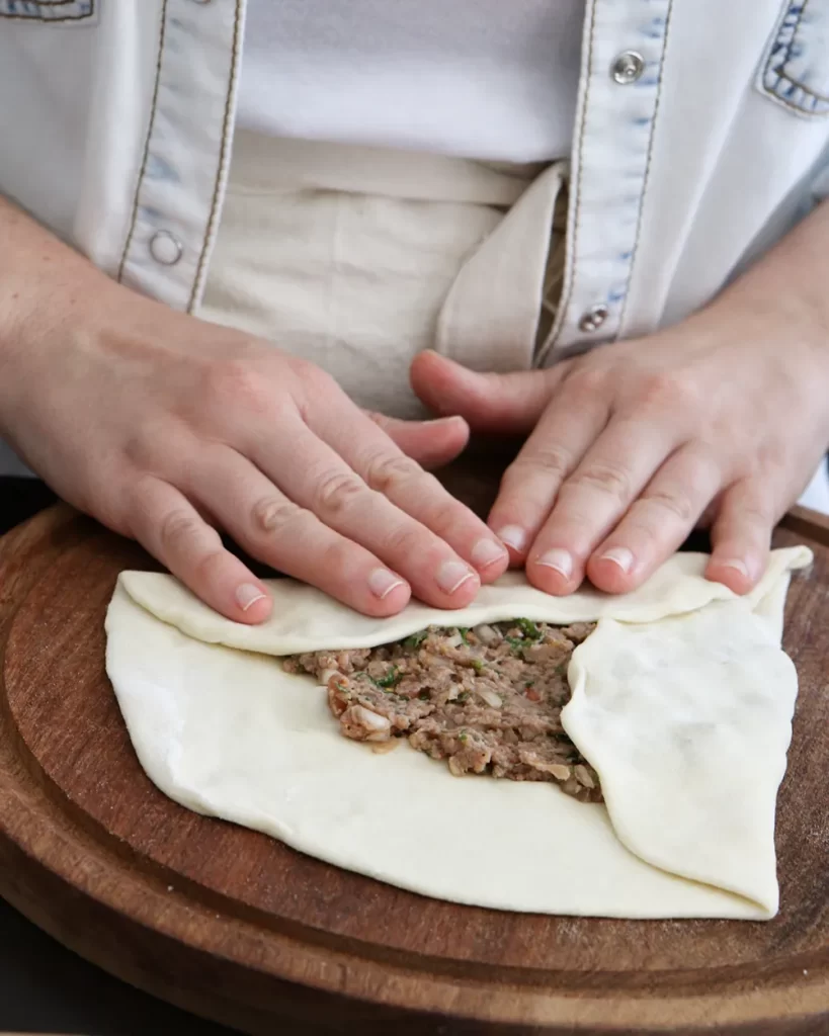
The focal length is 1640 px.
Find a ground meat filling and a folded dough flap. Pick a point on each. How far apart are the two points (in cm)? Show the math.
Ground meat filling: pixel (464, 699), depth ≈ 56.2 cm
Folded dough flap: pixel (492, 604), depth ≈ 60.3 cm
Offset in the image plane ≈ 3.3 cm
Depth offset = 60.3 − 56.2 = 4.1 cm
Total distance = √(offset in the image plane² + depth offset²) = √(3.3² + 4.1²) = 5.3 cm
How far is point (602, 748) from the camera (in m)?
0.542
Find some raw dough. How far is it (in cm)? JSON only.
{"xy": [490, 823], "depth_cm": 52.1}
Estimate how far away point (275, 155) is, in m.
0.680
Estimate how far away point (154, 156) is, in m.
0.653
